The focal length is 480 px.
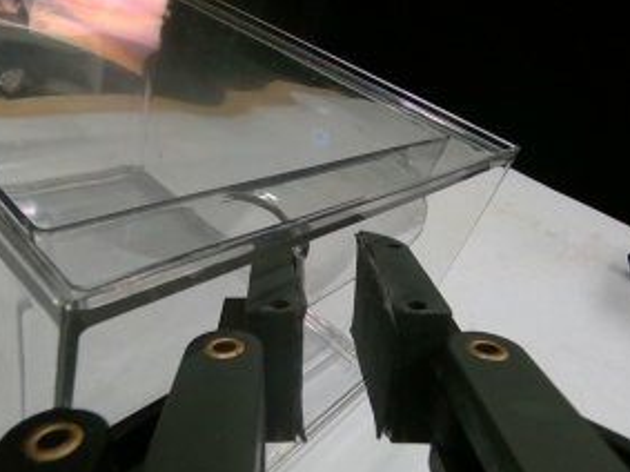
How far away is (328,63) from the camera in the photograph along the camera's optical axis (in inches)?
7.92

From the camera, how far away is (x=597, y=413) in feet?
0.810

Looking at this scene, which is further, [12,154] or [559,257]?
[559,257]

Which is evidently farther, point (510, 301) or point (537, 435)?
point (510, 301)

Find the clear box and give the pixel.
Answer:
(174, 192)

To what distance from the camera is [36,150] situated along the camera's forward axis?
0.865 ft

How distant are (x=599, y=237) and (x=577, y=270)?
0.362 ft

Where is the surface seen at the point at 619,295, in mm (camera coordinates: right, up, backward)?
(228, -45, -378)

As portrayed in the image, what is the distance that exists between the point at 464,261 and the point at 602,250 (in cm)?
18.9

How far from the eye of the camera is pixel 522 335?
0.283 meters

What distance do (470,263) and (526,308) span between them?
0.148 ft

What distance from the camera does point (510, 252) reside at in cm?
37.6

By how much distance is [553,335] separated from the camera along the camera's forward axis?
295 mm

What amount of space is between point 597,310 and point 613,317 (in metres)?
0.011

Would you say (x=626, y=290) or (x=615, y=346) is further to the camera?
(x=626, y=290)

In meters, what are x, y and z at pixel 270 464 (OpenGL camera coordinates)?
(-0.015, -0.077, -0.159)

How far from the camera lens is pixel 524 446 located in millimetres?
56

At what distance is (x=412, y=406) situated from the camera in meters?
0.080
